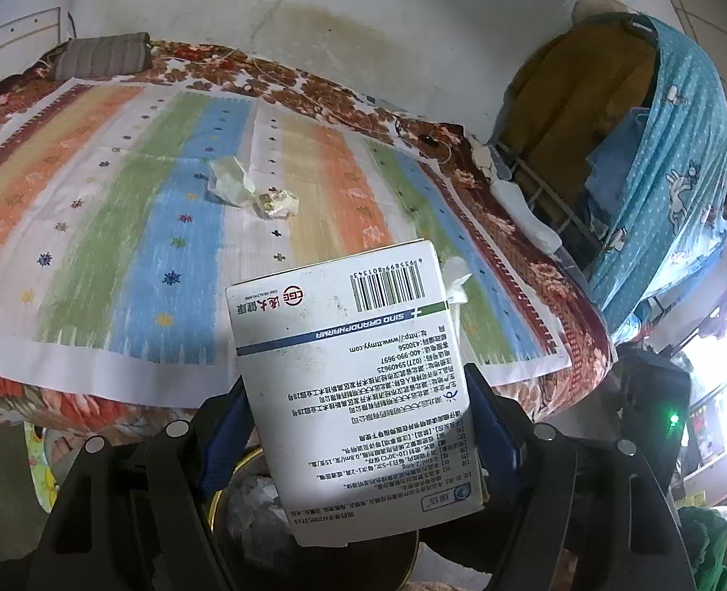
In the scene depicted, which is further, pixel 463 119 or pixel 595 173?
pixel 463 119

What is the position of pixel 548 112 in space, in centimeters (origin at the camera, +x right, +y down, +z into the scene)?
(80.6, -79.0, 101.9)

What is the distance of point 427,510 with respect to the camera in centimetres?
9.2

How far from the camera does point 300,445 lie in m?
0.094

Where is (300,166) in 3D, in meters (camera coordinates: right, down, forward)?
(-0.137, -0.280, 0.635)

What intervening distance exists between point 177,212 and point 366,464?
44.3 cm

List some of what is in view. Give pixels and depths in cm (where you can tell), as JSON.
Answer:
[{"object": "dark gold-rimmed bin", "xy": [331, 572]}, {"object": "white printed cardboard medicine box", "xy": [350, 386], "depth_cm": 9.7}, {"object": "striped bedspread", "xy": [101, 238], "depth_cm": 29.9}, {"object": "crumpled tissue", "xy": [228, 182], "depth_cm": 43.3}, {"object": "small wrapper", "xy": [277, 203], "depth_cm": 47.3}]

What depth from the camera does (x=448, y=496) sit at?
0.092 m

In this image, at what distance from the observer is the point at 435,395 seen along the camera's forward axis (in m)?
0.097

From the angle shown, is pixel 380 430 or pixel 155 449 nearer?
pixel 155 449

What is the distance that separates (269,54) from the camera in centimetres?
91.9

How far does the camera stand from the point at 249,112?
715 millimetres

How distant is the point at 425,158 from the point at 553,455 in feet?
3.937

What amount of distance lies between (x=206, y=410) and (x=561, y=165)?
4.468 ft

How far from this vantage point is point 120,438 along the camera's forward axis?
237mm

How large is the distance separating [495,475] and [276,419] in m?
0.071

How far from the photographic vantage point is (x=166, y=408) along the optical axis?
24.4cm

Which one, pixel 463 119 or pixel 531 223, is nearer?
pixel 531 223
